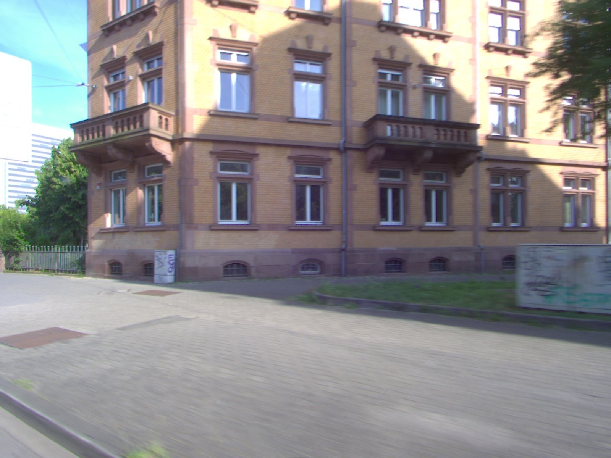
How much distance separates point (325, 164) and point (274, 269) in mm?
4139

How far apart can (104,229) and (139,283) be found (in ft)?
11.8

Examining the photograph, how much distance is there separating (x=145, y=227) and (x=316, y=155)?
6570 millimetres

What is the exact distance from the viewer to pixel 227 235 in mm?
12643

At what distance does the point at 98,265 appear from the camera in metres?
14.4

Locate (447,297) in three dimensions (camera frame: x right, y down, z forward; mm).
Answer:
(2790, 1302, 7423)

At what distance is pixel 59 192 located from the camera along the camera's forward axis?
118 feet

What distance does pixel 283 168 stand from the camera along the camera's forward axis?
13295mm

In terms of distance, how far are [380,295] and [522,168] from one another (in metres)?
12.3

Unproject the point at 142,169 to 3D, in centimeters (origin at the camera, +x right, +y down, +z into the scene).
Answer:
(-591, -207, 1351)

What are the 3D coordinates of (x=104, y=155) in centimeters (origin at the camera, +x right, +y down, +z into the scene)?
(-780, -273, 1444)

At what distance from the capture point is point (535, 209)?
16.6m

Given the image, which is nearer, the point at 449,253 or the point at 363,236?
the point at 363,236

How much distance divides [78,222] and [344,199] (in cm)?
3348

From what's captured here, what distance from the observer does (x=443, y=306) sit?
6640 millimetres

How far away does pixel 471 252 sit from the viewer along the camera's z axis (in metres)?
15.2

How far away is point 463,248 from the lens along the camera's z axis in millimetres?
15174

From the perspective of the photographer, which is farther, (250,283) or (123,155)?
(123,155)

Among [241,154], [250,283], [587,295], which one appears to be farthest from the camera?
[241,154]

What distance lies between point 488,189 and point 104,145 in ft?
49.6

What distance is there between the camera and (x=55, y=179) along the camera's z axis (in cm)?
3518

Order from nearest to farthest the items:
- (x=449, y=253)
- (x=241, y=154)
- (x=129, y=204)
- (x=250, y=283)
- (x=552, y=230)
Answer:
(x=250, y=283) < (x=241, y=154) < (x=129, y=204) < (x=449, y=253) < (x=552, y=230)

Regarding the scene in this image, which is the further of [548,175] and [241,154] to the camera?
[548,175]
